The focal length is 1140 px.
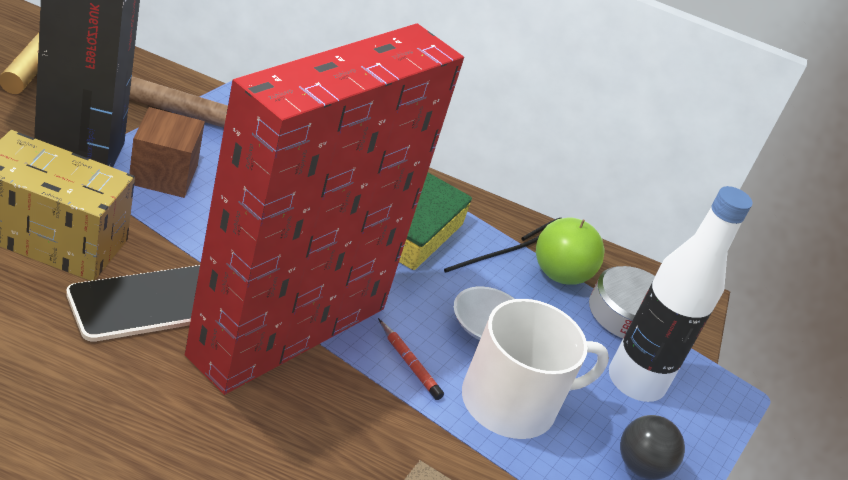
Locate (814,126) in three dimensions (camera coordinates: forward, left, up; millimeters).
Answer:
(3072, -1048, 305)

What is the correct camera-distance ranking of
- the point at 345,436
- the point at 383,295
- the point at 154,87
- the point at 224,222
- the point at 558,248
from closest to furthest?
1. the point at 224,222
2. the point at 345,436
3. the point at 383,295
4. the point at 558,248
5. the point at 154,87

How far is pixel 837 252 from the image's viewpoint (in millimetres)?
2631

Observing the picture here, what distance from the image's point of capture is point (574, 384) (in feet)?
3.468

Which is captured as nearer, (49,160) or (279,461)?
(279,461)

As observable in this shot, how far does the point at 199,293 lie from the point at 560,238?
1.298 ft

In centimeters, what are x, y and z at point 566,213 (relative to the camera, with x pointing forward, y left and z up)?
(170.1, -21.2, 3.9)

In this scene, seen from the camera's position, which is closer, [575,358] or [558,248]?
[575,358]

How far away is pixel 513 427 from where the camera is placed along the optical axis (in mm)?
1012

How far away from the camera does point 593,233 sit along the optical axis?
1.178 metres

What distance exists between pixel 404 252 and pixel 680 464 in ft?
1.116

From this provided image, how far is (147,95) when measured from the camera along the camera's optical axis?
48.90 inches

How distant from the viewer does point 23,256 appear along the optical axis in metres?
1.040

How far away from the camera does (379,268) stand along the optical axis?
1.045 metres

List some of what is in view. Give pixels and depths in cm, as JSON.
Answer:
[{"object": "cube", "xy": [166, 152], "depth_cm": 112.3}]

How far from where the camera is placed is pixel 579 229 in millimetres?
1173

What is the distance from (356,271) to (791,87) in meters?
0.749

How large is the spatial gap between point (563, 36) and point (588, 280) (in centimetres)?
45.4
